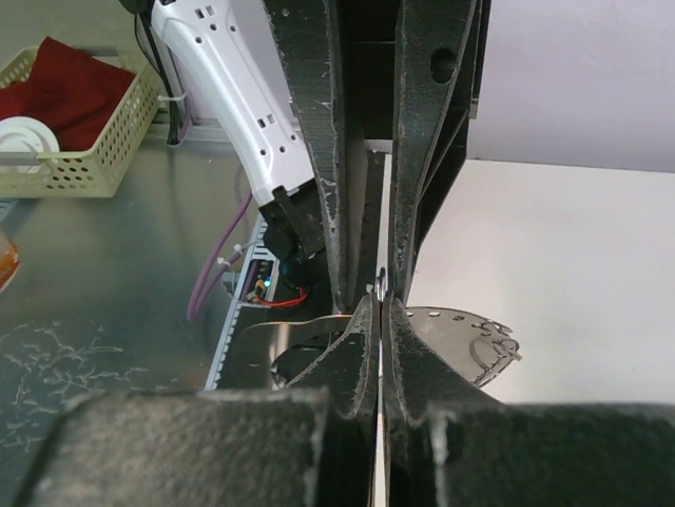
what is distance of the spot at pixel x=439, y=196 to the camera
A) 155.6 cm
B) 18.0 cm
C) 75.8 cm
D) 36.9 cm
B
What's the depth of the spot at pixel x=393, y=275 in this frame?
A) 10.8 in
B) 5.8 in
B
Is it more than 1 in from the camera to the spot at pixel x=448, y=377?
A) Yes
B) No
A
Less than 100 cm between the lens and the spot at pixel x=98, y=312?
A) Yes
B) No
A
